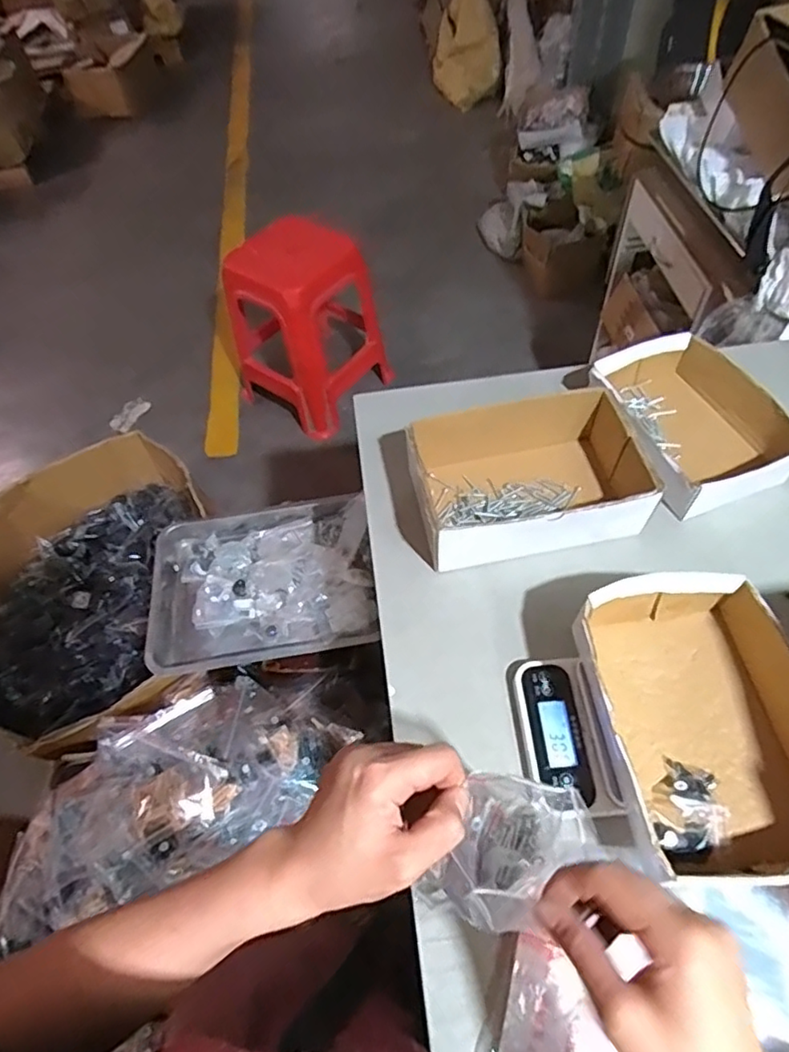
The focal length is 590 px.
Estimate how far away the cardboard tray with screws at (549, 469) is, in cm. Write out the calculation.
Edge pixels: (416, 499), (642, 454)
Physical size ≈ 27.7 cm
Apparent size = sqrt((642 - 416)^2 + (499 - 454)^2) = 230 px
Distance = focal length * physical size / apparent size = 590 * 27.7 / 230 = 71.1 cm
